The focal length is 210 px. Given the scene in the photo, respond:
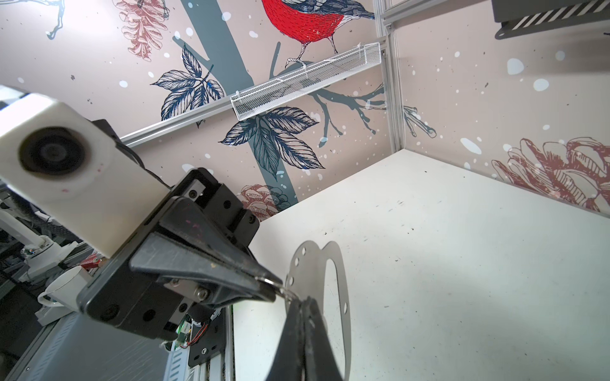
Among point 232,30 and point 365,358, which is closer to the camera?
point 365,358

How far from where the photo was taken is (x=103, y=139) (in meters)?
0.099

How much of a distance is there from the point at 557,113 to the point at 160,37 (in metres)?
0.910

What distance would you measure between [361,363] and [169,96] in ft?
2.387

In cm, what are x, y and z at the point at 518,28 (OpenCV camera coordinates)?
(32.2, -22.3, 32.1)

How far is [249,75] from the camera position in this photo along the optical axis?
640 millimetres

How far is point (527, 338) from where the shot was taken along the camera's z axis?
291 millimetres

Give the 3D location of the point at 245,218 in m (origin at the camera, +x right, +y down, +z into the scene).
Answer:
(-0.049, 0.025, 0.179)

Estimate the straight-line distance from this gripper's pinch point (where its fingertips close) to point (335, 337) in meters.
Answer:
0.341

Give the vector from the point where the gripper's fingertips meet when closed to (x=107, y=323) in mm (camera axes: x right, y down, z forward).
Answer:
(-102, 16, 18)

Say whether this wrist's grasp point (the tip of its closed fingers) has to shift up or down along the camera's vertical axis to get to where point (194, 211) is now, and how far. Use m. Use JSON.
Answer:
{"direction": "up", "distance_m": 0.037}

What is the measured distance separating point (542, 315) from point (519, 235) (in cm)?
15.3

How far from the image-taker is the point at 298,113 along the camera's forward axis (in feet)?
2.380

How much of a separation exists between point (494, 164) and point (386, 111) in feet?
1.257

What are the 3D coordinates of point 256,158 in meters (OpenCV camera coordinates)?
(-0.163, -0.092, 0.731)

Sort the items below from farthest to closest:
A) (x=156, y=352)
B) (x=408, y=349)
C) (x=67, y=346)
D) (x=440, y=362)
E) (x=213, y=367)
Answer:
(x=67, y=346) > (x=156, y=352) > (x=213, y=367) > (x=408, y=349) > (x=440, y=362)

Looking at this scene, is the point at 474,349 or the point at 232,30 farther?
the point at 232,30

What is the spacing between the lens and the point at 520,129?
0.491 m

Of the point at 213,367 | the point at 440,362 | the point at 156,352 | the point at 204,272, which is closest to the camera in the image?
the point at 204,272

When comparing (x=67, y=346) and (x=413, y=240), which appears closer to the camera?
(x=413, y=240)

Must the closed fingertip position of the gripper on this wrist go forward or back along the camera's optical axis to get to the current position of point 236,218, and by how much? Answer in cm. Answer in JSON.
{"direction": "forward", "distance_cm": 8.5}

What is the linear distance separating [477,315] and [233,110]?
71.2 cm

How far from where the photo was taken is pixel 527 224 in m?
0.422

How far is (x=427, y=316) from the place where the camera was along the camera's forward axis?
1.148ft

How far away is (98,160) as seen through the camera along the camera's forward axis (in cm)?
10.0

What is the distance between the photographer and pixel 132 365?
448 mm

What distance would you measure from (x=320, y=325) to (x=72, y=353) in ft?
2.644
